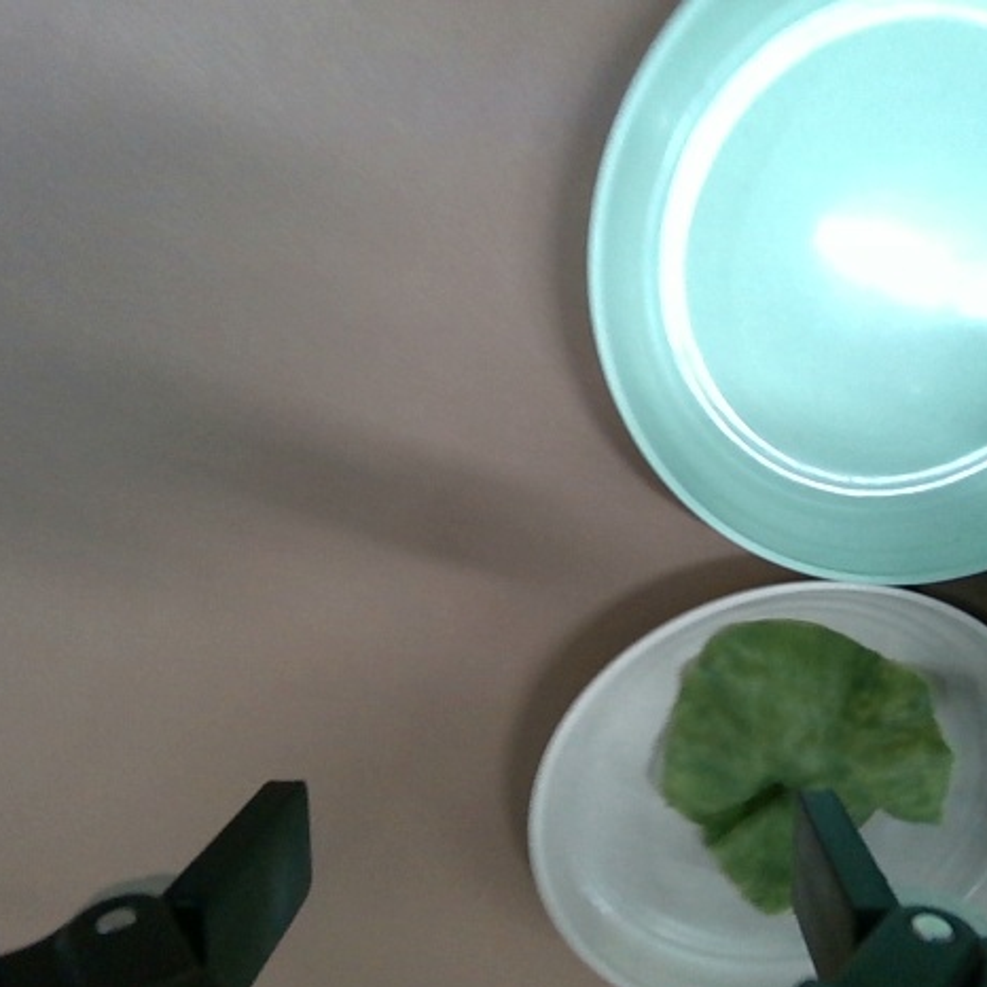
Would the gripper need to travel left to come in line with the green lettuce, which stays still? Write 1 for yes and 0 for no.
0
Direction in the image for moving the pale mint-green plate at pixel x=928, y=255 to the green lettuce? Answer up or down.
Down
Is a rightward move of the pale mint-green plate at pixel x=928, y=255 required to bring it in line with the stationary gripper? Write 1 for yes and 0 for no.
0
